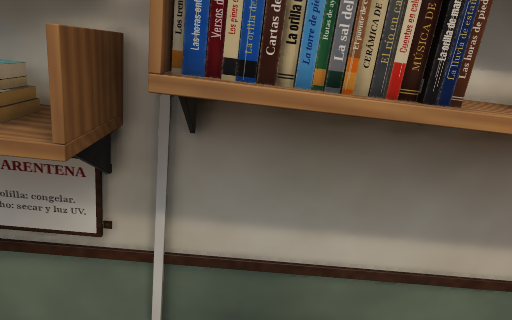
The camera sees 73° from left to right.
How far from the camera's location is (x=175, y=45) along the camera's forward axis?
521 mm

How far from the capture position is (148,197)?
0.838m

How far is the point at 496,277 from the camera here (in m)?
0.949

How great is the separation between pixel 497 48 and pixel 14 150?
957 millimetres

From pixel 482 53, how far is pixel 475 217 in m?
0.410

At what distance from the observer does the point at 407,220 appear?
2.898ft

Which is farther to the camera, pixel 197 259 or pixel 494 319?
pixel 494 319

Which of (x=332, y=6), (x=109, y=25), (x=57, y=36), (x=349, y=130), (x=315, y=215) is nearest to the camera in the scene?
(x=57, y=36)

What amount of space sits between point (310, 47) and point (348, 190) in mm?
434

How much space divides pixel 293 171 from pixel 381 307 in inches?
19.10

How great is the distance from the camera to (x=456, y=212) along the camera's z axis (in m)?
0.881

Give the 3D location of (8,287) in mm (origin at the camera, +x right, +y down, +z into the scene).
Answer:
(-648, 334, 899)

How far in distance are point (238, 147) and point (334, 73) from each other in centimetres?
33.5

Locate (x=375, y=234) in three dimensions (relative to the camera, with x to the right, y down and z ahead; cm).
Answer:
(31.1, 19.4, 89.3)

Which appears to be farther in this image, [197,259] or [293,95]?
[197,259]

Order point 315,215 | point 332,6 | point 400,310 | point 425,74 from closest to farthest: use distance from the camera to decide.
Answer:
point 332,6
point 425,74
point 315,215
point 400,310

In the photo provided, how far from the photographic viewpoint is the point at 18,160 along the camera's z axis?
2.566ft

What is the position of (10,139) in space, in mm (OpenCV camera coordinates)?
(-366, -31, 511)

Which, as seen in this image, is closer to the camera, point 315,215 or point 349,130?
point 349,130

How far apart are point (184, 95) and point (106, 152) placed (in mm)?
362

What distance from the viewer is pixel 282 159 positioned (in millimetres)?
820

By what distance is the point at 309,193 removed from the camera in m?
0.850

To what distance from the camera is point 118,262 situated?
0.888 meters
